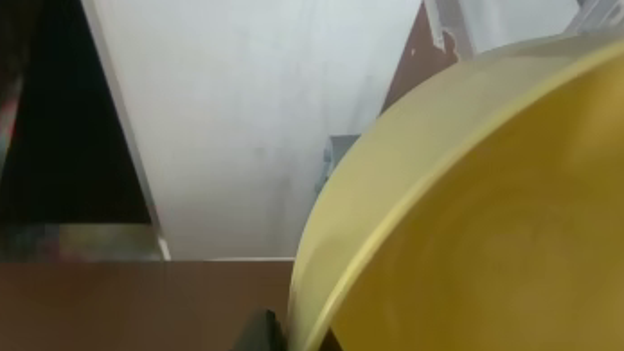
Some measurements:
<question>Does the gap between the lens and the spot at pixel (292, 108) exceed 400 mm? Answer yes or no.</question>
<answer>Yes.</answer>
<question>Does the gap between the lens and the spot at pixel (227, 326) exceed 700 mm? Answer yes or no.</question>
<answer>Yes.</answer>
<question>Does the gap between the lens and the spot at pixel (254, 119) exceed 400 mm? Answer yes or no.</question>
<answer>Yes.</answer>
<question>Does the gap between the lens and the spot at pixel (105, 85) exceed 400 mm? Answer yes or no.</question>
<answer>Yes.</answer>
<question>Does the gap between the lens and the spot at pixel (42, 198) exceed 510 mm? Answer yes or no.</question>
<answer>Yes.</answer>
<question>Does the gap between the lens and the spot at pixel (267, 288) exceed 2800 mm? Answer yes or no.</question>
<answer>No.</answer>
